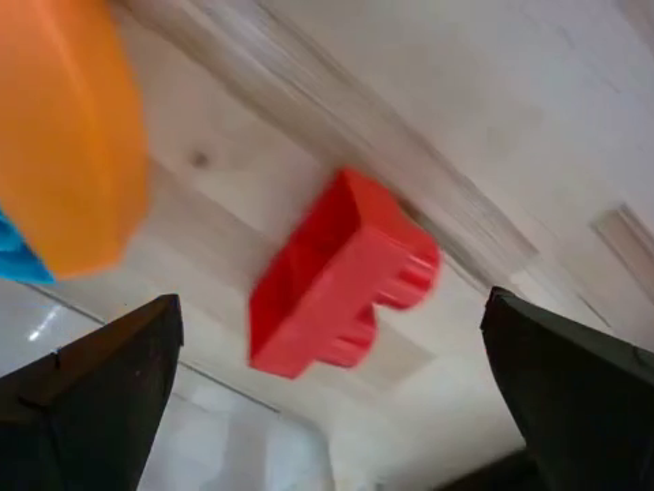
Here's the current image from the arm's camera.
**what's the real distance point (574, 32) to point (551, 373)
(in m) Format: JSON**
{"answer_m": 0.088}

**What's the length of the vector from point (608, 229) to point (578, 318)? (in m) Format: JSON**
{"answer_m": 0.041}

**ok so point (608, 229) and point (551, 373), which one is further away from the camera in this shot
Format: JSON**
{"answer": "point (608, 229)"}

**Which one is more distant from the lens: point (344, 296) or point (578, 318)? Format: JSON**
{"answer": "point (578, 318)"}

